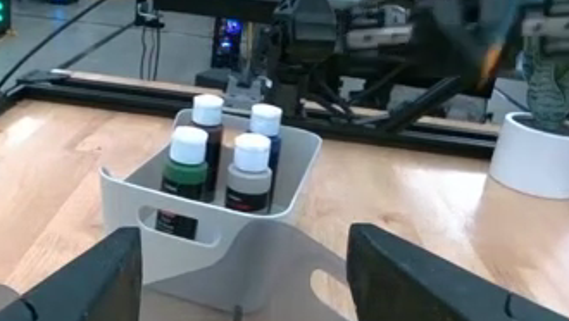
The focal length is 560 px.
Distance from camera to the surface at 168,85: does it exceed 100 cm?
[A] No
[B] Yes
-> [A] No
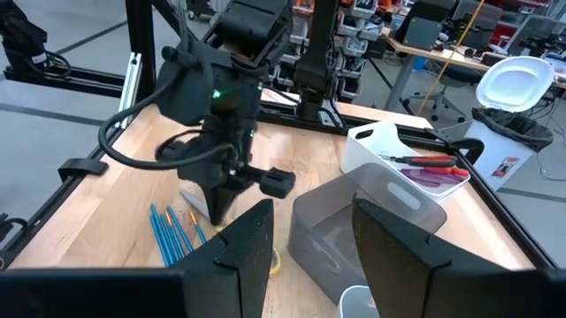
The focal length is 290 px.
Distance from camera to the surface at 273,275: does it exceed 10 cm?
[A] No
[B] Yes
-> [B] Yes
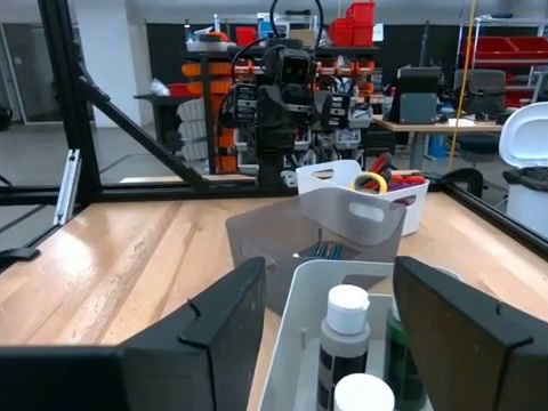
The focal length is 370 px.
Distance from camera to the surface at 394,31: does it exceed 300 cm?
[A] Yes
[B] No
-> [A] Yes
